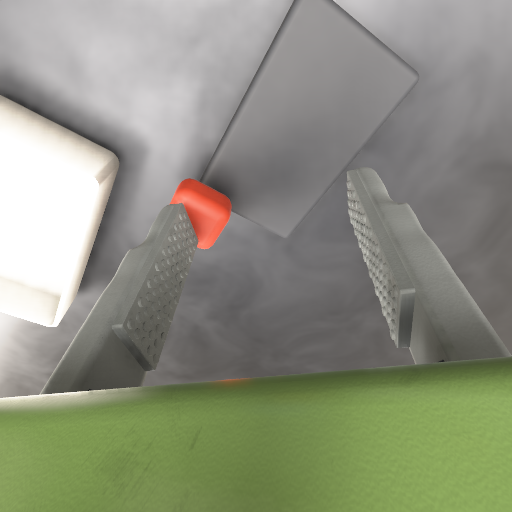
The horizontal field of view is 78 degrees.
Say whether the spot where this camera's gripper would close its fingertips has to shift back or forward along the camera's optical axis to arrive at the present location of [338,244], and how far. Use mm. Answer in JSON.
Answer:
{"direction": "forward", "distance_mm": 56}

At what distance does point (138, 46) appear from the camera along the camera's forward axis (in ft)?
0.442

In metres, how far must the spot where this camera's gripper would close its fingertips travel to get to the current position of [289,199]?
0.027

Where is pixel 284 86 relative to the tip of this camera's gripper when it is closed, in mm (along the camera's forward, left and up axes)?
(-12, -7, 47)

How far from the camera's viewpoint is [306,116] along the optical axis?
0.459 feet

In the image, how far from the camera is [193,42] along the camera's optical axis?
13.3 centimetres

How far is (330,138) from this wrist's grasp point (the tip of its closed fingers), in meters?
0.043

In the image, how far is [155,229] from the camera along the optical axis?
12.3 cm

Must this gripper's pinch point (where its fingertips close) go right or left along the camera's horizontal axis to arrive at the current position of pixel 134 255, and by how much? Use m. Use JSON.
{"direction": "left", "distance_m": 0.048}

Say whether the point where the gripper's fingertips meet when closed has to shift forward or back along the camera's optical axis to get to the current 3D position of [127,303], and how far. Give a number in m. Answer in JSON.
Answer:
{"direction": "back", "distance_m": 0.053}

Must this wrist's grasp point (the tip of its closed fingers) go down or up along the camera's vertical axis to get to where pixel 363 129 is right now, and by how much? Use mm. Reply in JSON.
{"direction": "up", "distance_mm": 33}

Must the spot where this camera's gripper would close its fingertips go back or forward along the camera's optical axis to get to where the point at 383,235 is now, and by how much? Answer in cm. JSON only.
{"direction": "back", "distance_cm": 5.5}

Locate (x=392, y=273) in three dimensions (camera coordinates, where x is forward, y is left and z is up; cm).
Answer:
(7.7, -3.3, -0.4)

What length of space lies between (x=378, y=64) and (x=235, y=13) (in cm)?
6.1

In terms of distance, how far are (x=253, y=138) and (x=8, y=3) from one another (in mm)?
111

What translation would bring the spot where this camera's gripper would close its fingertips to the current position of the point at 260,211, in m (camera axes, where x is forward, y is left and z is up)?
(0.028, 0.002, 0.000)

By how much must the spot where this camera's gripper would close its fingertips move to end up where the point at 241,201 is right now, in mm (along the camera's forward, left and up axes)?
(24, 13, 5)

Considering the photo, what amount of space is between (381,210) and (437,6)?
0.311ft

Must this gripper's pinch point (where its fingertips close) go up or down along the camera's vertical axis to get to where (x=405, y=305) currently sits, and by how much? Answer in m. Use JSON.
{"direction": "down", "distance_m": 0.036}

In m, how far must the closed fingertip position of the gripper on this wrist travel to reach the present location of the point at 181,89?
0.066
